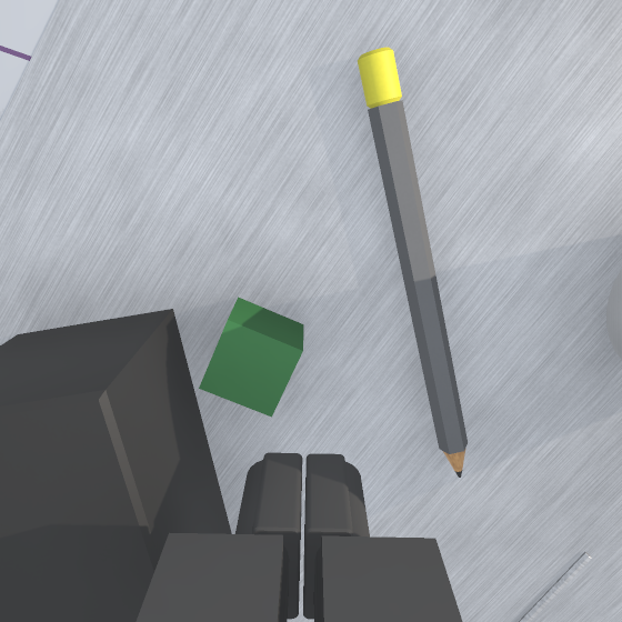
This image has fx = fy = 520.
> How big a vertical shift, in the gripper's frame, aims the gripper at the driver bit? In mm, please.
Move 71 mm down.
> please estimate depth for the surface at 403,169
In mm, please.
Looks like 147 mm.
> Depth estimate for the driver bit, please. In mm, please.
It's about 201 mm away.
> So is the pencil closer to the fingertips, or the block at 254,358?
That would be the block.
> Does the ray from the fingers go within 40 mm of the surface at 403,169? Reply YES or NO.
NO
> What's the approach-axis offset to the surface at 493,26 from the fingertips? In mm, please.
Roughly 40 mm.
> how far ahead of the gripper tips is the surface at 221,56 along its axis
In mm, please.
Around 39 mm forward.
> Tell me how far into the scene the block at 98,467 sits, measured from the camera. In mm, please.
Estimated at 116 mm.
